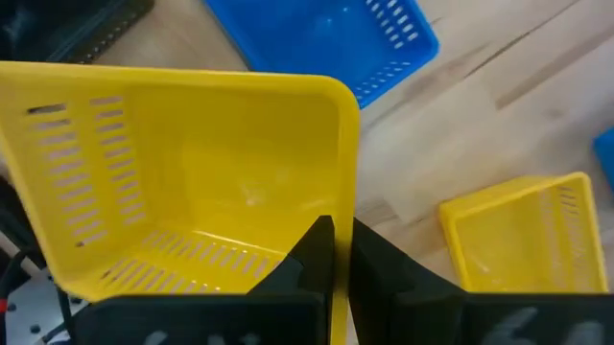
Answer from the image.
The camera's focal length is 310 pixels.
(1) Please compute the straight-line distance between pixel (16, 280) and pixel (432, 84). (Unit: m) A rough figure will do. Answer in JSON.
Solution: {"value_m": 0.46}
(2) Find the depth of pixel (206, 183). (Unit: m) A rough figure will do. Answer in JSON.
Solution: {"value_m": 0.18}
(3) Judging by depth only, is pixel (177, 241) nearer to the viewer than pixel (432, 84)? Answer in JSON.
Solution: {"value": true}
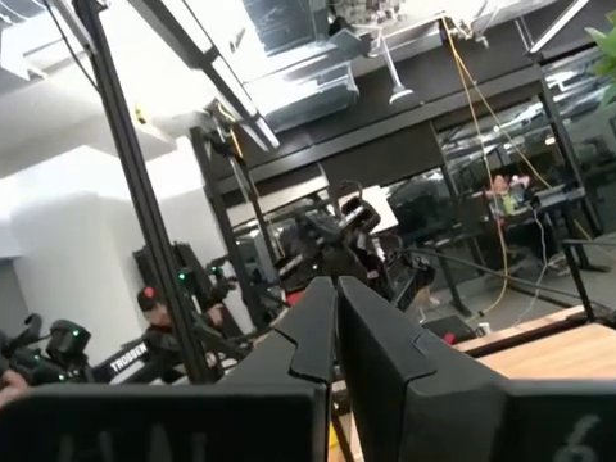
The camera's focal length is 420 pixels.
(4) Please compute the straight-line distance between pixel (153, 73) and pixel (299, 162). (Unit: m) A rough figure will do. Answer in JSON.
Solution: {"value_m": 1.81}
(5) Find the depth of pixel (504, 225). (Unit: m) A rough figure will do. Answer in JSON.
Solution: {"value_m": 4.10}
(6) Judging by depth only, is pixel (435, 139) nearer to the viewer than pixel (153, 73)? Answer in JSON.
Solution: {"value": false}
